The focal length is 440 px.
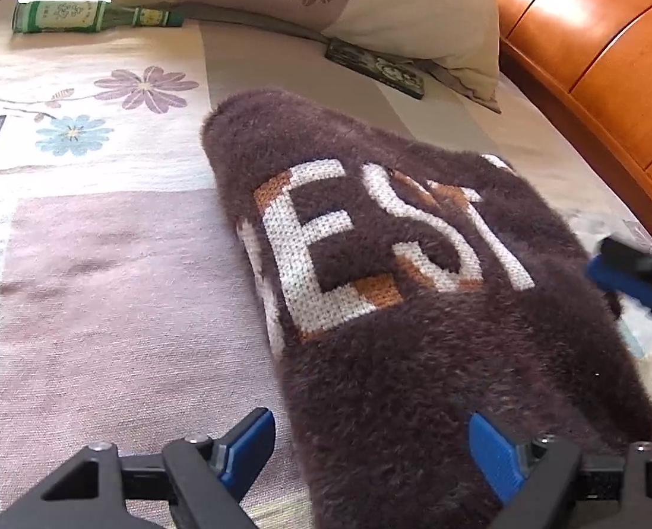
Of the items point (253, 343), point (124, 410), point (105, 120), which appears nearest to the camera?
point (124, 410)

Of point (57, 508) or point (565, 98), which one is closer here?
point (57, 508)

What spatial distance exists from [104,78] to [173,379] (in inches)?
15.44

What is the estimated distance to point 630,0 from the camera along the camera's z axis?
71.0cm

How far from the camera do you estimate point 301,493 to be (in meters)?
0.222

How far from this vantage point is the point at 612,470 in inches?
3.06

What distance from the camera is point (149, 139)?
38.8 cm

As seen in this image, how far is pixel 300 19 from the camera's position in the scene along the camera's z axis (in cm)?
62.4

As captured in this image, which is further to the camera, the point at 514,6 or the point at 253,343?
the point at 514,6

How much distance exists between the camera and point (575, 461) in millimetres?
82

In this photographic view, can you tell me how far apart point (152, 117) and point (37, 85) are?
0.170 m

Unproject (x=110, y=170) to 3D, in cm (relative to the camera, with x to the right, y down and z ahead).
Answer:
(-18.8, -8.5, 34.4)

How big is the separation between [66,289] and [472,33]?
757 millimetres

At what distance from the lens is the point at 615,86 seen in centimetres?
76.7

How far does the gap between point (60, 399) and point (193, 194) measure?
0.200 metres

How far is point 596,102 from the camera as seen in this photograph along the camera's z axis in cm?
81.2

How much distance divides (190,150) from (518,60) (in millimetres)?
973

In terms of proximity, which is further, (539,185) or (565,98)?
(565,98)

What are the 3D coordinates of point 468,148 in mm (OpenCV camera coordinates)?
(202, -173, 602)

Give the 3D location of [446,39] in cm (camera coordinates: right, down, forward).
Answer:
(20.0, -40.6, 68.8)

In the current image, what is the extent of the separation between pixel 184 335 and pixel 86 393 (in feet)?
0.244

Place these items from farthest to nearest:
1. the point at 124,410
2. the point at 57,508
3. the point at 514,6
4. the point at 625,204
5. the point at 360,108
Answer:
the point at 514,6 → the point at 625,204 → the point at 360,108 → the point at 124,410 → the point at 57,508

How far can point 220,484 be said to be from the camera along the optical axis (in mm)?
85
